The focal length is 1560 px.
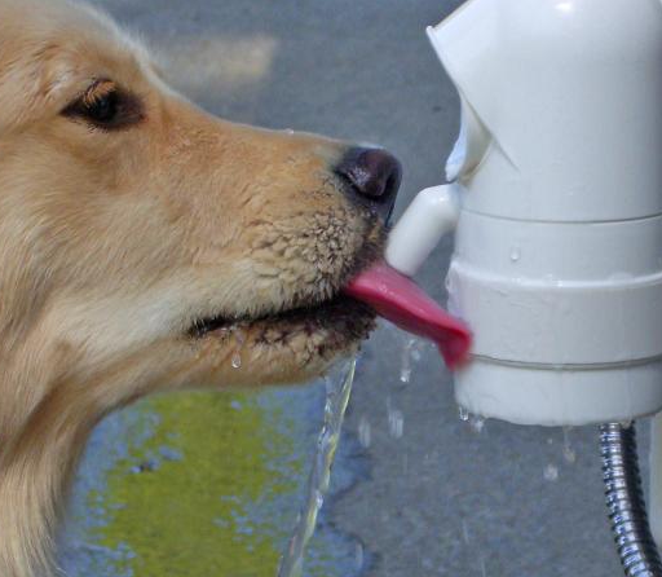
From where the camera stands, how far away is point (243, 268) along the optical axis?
257 cm

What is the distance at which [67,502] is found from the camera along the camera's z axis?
273cm

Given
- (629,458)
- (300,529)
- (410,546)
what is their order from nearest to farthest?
(629,458) < (300,529) < (410,546)

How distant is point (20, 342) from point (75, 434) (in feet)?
0.72

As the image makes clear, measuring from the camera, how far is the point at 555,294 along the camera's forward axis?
66.9 inches

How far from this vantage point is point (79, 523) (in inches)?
170

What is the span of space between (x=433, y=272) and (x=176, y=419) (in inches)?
46.5

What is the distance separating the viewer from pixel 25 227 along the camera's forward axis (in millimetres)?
2457

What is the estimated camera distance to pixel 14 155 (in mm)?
2479

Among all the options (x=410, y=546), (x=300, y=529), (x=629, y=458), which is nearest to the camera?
(x=629, y=458)

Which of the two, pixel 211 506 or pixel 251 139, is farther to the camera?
pixel 211 506

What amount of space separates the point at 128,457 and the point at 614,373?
3.25 meters

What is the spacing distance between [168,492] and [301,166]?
2086mm

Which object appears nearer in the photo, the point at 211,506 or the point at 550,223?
the point at 550,223

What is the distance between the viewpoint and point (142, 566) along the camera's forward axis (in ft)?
13.5

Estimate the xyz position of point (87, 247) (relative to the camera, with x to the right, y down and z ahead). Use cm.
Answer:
(-39, -7, 251)

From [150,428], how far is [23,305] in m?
2.60

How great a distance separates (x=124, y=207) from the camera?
256 cm

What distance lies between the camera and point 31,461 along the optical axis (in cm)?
256

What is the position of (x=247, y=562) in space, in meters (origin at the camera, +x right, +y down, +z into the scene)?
(-0.22, 0.72, 4.09)

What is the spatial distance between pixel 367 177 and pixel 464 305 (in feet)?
2.95

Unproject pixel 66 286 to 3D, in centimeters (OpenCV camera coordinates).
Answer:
(-43, 0, 252)

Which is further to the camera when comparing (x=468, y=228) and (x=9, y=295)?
(x=9, y=295)
